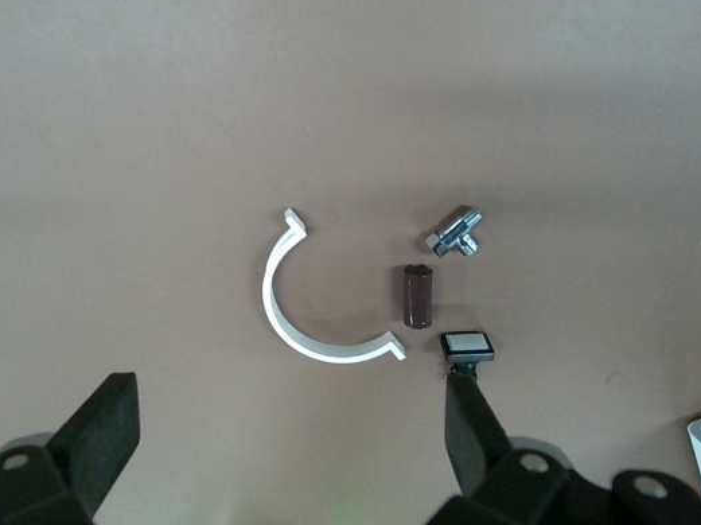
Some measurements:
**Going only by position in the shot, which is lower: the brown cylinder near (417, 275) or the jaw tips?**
the jaw tips

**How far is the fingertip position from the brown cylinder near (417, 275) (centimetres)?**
approximately 37.2 centimetres

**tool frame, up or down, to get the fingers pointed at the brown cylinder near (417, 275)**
down

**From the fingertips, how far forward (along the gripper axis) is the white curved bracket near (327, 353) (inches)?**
approximately 15.0 inches

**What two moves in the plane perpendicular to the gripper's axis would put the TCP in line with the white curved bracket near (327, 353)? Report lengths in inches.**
right 0.5 inches and down 5.0 inches

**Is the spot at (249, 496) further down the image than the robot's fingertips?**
yes

